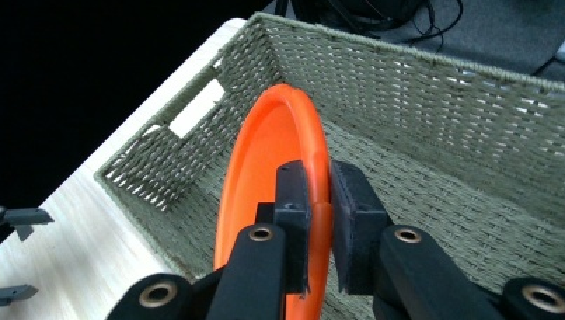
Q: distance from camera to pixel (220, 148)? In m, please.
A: Depth: 0.415 meters.
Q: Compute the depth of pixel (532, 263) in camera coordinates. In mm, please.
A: Roughly 251 millimeters.
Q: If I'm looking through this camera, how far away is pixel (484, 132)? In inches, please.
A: Estimated at 10.6 inches.
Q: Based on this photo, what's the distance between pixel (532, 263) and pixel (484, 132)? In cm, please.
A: My estimate is 11.6 centimeters.
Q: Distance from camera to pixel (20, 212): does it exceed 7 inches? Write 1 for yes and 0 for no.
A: 1
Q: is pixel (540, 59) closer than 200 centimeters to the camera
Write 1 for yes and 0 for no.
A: 1
